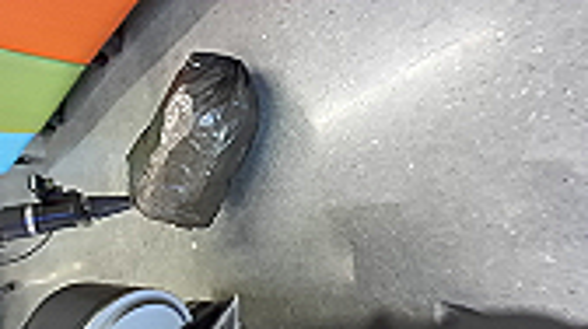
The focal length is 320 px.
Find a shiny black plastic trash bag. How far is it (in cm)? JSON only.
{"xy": [197, 145], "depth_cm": 58.9}
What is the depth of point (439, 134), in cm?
50.6
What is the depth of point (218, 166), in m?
0.622
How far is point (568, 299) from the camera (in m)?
0.409
